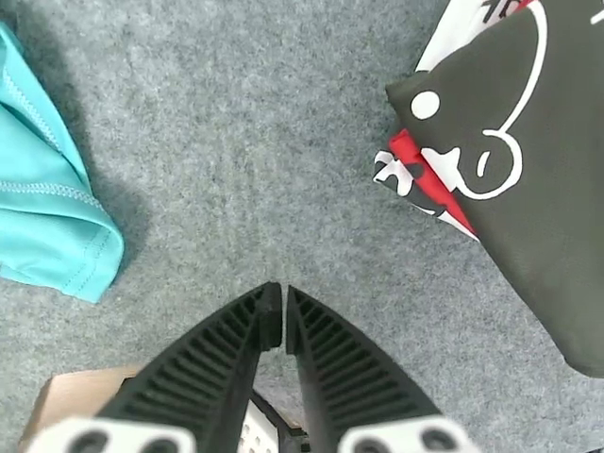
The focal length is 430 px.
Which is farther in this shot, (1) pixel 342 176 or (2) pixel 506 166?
(1) pixel 342 176

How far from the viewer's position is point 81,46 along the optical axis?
0.214 metres

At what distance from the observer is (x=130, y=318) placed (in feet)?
0.819

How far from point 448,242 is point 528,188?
0.260 ft

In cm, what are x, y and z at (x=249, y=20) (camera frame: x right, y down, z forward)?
(-2.5, -10.2, 21.5)

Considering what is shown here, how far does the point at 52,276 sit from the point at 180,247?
6.8cm

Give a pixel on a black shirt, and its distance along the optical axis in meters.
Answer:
(528,189), 0.175 meters

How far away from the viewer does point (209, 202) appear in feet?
0.774

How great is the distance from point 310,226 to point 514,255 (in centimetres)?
10.5

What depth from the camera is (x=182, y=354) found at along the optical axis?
0.099 meters

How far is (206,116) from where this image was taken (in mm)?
225

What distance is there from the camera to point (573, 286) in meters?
0.184

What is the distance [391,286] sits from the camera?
253 millimetres

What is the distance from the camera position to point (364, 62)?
8.79 inches

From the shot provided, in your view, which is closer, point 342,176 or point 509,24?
point 509,24

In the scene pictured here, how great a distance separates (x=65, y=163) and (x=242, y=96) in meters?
0.098

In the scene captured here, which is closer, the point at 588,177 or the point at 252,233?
the point at 588,177

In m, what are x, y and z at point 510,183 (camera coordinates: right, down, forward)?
(0.086, -0.016, 0.175)
